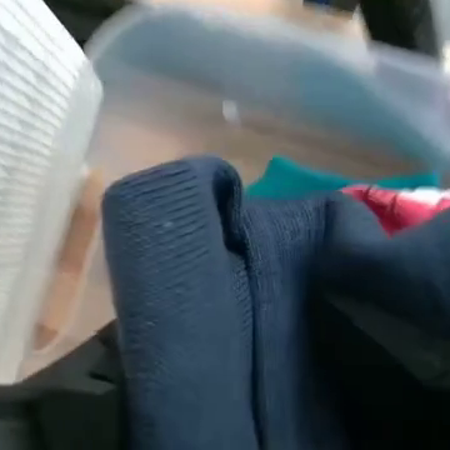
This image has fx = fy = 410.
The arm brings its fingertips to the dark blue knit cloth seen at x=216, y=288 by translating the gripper 0.4 in to the left, 0.7 in up and 1.2 in back.
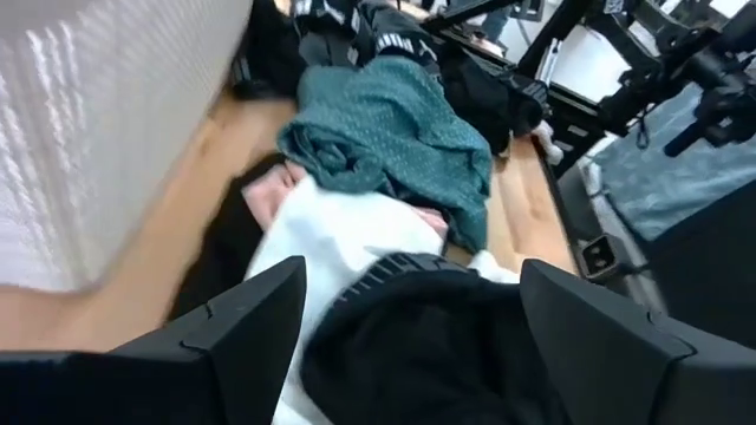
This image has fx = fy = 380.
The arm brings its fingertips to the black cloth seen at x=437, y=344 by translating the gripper 1.3 in to the right, 5.3 in down and 5.6 in forward.
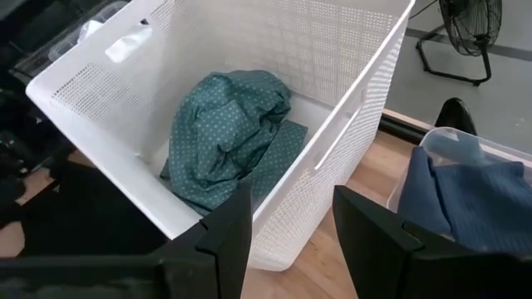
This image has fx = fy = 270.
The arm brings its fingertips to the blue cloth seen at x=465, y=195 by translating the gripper 8.0 in to the right, 3.8 in down and 6.4 in forward.
